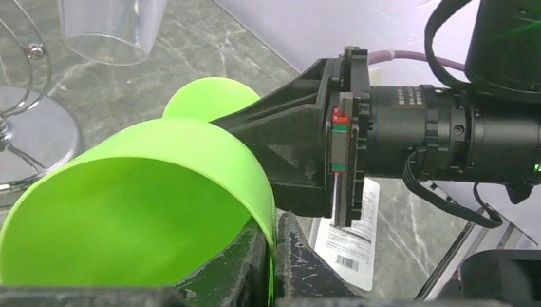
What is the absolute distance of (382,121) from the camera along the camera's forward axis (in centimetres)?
22.1

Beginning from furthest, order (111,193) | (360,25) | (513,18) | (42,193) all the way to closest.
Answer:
(360,25)
(513,18)
(111,193)
(42,193)

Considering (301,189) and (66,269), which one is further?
(301,189)

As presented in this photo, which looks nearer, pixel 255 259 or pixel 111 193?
pixel 255 259

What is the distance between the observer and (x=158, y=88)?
0.55 metres

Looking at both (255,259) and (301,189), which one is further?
(301,189)

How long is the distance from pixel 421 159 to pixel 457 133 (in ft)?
0.07

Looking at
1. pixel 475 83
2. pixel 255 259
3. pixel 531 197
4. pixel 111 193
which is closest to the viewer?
pixel 255 259

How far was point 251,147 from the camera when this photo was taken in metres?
0.23

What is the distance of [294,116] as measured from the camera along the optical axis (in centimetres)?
20.7

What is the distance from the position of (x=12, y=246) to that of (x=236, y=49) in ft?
1.92

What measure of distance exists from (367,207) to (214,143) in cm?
40.9

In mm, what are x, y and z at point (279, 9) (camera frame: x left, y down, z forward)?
(-17, -255, 738)

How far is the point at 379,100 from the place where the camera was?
227 millimetres

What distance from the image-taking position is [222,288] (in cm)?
8.1

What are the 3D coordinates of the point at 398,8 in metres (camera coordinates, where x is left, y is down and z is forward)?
(-0.186, -0.211, 0.596)

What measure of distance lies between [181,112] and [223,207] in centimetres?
10.1

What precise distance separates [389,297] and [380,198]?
0.484 ft

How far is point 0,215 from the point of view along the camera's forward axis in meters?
0.36

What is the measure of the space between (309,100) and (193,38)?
47.0 centimetres

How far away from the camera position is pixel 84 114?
0.47 metres

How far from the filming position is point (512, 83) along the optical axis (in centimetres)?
19.5

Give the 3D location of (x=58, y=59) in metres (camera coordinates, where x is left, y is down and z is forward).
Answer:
(0.261, -0.115, 0.524)
